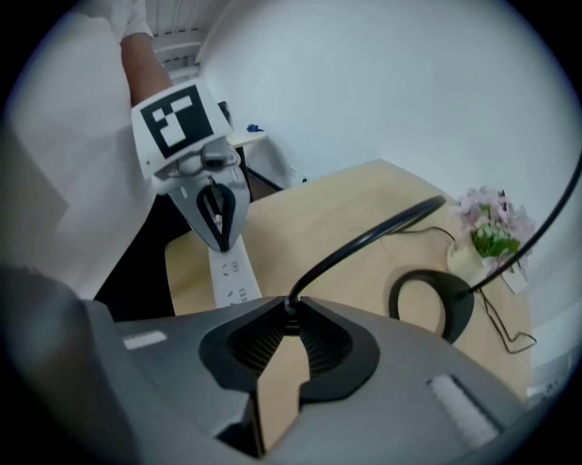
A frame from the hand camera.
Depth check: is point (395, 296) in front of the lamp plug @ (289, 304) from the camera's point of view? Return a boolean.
false
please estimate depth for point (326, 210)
Its depth is about 31.6 centimeters.
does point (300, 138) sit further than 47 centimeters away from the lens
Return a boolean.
true
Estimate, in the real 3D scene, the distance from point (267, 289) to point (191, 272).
~13.5 centimeters
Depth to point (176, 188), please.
Close to 12.3 centimeters.
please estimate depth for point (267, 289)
Its depth is about 18.7 centimeters.
